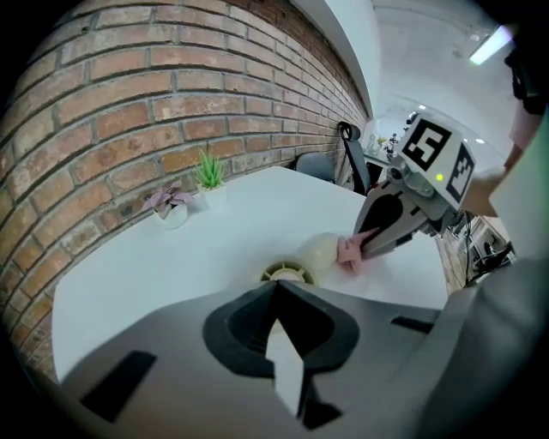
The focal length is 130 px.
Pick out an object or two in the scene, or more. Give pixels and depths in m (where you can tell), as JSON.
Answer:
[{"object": "cloth", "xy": [349, 250], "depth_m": 0.155}, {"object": "fan", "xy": [306, 257]}]

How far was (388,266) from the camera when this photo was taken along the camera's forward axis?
0.166m

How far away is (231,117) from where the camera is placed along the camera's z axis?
0.282 m

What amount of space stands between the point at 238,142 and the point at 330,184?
0.312 m

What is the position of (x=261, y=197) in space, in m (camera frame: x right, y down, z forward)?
(-0.033, -0.050, 0.306)

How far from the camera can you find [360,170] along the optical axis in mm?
867

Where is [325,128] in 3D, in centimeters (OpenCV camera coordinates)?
(33.0, -59.0, 71.0)

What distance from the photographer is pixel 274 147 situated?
1.510 feet

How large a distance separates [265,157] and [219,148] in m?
0.188

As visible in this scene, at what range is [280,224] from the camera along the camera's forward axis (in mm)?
237

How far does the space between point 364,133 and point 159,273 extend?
3022 millimetres

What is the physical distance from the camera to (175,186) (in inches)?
7.56

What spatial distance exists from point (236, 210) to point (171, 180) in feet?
0.572

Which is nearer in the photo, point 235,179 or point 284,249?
point 284,249

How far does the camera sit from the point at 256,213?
0.843 ft

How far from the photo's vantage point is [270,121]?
386 mm

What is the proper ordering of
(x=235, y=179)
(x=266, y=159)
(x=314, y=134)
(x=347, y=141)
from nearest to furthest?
(x=235, y=179) → (x=266, y=159) → (x=314, y=134) → (x=347, y=141)

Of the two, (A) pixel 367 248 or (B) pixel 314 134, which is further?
(B) pixel 314 134
